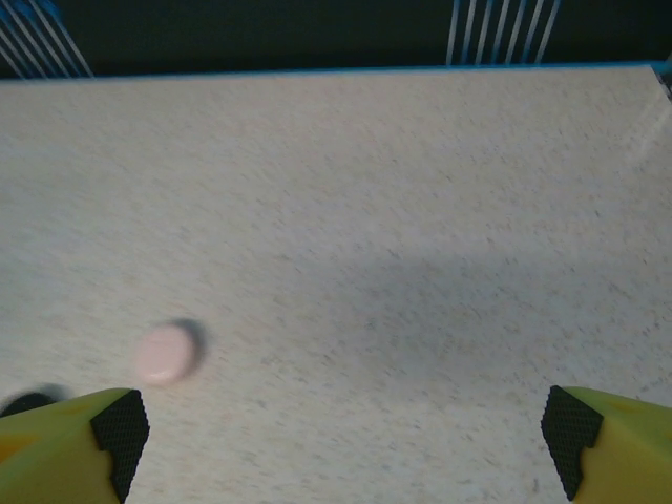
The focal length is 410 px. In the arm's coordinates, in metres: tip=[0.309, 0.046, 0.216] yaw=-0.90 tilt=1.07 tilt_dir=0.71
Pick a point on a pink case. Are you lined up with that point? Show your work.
Pink case: at (165, 352)
Where the gripper would land if it went straight down: (366, 496)
Gap right in the image ≈ -0.148 m
Gap up in the image ≈ 0.095 m
Image right, in the arm's axes = (cos(yaw), sin(yaw)) = (cos(-0.90), sin(-0.90)) = (0.622, -0.783)
Image up, in the arm's axes = (-sin(yaw), cos(yaw)) = (0.783, 0.622)
Move = gap right × image right + gap up × image up = -0.148 × (0.622, -0.783) + 0.095 × (0.783, 0.622) = (-0.018, 0.175) m
New position = tip + move = (0.309, 0.046) + (-0.018, 0.175) = (0.291, 0.221) m
Length of the move = √((-0.018)² + 0.175²) = 0.176 m
Lined up (within 0.02 m)? 0.176 ≥ 0.02, so no
